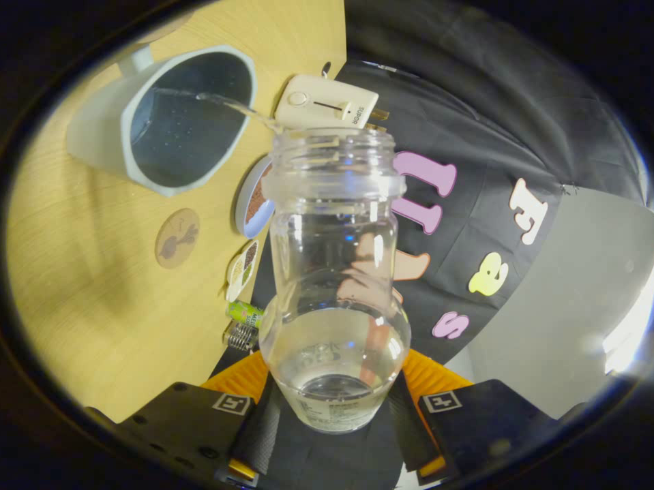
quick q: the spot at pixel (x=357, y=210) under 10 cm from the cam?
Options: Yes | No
Yes
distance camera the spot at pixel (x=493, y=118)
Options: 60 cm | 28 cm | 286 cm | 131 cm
60 cm
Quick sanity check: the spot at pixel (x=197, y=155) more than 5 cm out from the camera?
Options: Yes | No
Yes
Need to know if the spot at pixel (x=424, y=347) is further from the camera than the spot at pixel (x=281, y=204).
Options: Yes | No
Yes
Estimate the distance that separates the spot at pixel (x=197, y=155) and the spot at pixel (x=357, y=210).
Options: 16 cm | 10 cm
10 cm
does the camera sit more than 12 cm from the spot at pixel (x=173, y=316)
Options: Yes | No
Yes
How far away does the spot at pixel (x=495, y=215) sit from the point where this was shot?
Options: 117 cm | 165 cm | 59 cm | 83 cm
83 cm
